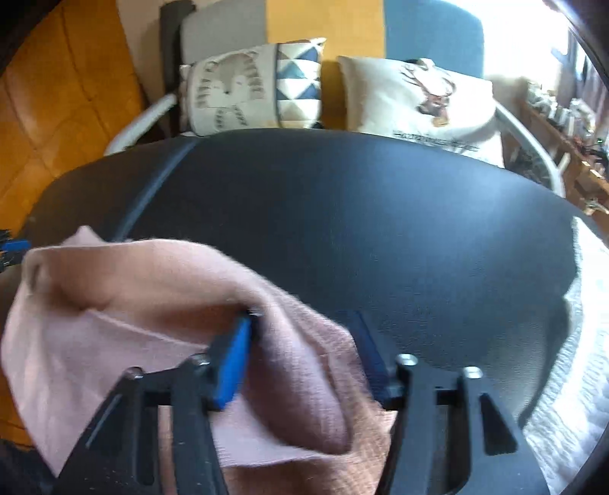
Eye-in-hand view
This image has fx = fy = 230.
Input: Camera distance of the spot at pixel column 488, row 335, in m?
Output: Depth: 0.128 m.
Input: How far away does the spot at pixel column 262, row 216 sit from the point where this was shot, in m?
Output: Its depth is about 0.211 m.
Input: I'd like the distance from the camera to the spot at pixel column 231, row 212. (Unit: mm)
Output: The camera is 220 mm from the spot at pixel column 231, row 212.
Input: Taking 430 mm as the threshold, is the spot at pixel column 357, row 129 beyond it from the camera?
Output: Yes.
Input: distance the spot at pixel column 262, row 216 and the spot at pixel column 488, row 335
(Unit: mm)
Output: Around 221 mm.
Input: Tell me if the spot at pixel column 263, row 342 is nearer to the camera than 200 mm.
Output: Yes.
